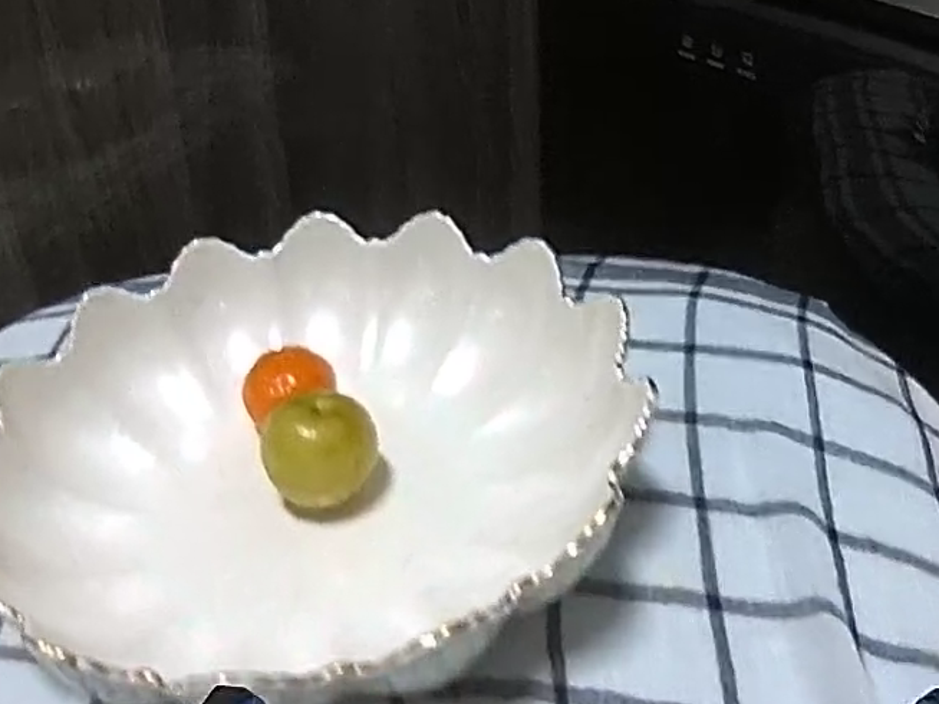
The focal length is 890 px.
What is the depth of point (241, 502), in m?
0.363
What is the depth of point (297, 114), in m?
0.631
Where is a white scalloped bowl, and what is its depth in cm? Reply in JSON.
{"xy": [132, 533], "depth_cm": 34.5}
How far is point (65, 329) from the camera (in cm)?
47.5
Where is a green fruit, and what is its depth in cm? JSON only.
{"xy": [316, 443], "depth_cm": 33.4}
